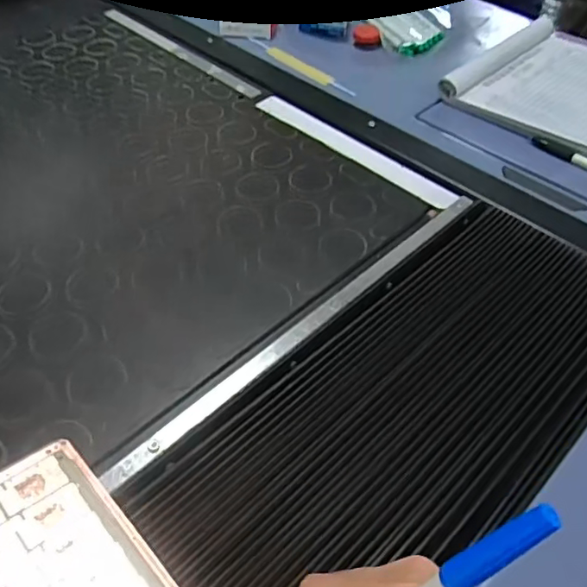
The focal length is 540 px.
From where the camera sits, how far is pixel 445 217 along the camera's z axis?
1.587ft

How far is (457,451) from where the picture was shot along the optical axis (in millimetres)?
343

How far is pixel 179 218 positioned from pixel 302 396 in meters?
0.21

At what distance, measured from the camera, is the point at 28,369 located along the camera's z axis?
38.8 cm

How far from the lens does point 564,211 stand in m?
0.49

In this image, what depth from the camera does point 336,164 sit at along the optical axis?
1.766ft

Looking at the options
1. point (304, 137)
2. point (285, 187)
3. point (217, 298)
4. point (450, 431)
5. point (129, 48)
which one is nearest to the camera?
point (450, 431)

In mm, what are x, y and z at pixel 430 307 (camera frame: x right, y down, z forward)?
(104, 11, 414)

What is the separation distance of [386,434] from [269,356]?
98mm

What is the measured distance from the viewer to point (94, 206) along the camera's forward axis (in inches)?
19.60

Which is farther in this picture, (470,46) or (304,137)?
(470,46)

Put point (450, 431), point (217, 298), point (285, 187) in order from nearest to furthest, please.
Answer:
point (450, 431) < point (217, 298) < point (285, 187)

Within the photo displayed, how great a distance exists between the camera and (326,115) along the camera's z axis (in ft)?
1.96

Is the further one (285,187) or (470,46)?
(470,46)

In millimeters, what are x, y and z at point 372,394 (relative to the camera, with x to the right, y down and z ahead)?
(54, 68, 369)

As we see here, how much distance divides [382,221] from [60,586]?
0.36m

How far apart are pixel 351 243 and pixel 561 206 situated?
0.653 ft

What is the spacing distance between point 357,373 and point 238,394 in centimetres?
8.4

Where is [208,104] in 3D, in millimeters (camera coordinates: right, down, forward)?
(-96, -212, 611)

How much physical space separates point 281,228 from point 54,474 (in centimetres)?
26.6

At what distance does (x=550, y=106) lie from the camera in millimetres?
582

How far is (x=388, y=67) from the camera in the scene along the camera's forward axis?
692 millimetres

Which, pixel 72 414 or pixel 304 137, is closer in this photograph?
pixel 72 414
